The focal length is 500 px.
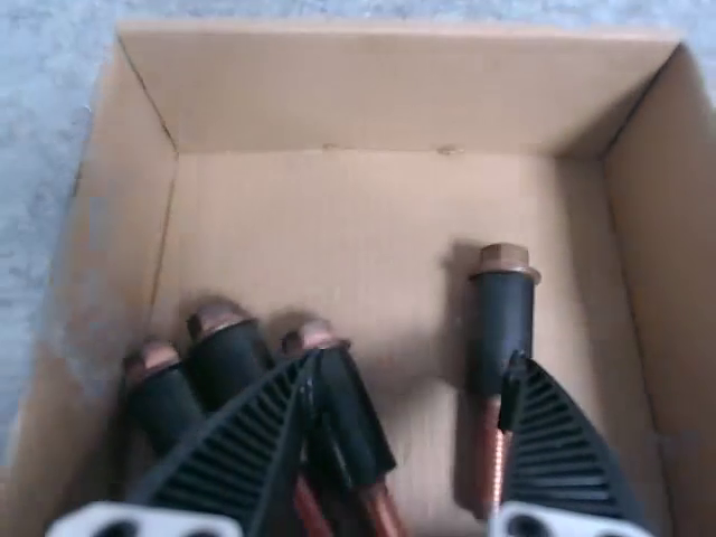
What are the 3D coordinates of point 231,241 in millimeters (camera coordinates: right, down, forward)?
(-46, -9, 164)

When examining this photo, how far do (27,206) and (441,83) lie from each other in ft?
0.462

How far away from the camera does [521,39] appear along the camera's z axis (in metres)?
0.134

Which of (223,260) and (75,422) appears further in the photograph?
(223,260)

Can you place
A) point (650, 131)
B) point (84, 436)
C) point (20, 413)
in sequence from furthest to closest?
1. point (650, 131)
2. point (84, 436)
3. point (20, 413)

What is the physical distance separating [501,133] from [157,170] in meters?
0.111

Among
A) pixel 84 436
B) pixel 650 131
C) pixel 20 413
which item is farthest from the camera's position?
pixel 650 131

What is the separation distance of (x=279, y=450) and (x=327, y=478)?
44mm

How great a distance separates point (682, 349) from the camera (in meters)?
0.134

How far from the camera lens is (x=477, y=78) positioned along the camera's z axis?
0.481 feet

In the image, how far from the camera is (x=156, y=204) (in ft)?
0.506

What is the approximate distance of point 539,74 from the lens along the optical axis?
5.72 inches

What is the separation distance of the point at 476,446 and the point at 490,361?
0.025 m

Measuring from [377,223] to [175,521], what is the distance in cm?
11.3

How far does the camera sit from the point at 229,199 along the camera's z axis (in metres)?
0.169

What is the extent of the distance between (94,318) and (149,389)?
0.023 metres

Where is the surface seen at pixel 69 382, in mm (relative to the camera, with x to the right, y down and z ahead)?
(-67, 25, 112)

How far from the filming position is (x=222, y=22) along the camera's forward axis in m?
0.133

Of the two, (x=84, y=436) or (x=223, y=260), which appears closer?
(x=84, y=436)

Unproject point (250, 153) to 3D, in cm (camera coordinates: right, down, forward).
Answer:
(-4.2, -4.0, 17.6)

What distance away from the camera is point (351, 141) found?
173 mm

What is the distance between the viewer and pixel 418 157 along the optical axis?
0.582ft

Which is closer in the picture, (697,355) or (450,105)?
(697,355)
